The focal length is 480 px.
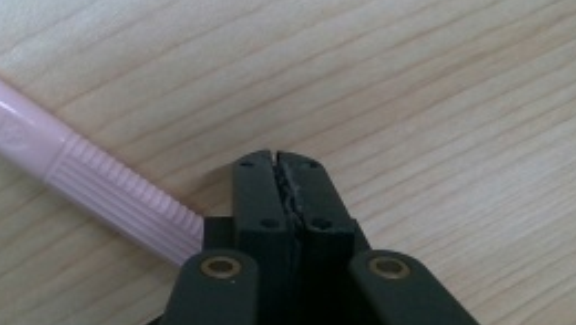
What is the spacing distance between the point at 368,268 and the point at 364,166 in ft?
0.150

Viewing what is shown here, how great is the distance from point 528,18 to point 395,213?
56mm

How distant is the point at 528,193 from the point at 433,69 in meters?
0.044

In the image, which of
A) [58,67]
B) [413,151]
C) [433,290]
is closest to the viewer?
[433,290]

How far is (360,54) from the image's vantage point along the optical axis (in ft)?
0.368

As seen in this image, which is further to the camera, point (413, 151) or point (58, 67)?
point (413, 151)

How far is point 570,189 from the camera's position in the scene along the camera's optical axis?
13.7cm

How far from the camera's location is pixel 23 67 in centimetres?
9.1

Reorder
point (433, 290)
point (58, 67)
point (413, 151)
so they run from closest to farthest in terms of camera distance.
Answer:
1. point (433, 290)
2. point (58, 67)
3. point (413, 151)

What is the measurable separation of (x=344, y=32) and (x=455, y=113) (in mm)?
35

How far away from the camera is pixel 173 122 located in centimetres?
10.2

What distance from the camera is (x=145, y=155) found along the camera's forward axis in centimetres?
10.1

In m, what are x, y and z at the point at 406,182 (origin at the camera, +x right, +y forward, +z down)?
(0.028, 0.122, 0.005)

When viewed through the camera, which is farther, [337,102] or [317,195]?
[337,102]

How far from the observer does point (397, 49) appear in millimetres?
115

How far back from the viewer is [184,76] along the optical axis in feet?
0.332

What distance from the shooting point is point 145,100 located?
0.326 feet

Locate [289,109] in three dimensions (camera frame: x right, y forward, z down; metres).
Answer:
(0.000, 0.109, -0.012)

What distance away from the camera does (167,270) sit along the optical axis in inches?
4.21

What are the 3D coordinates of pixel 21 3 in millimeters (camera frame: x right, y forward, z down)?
(-52, 89, -31)

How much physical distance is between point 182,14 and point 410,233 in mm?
76

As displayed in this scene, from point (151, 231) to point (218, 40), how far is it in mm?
43

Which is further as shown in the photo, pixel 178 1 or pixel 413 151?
pixel 413 151
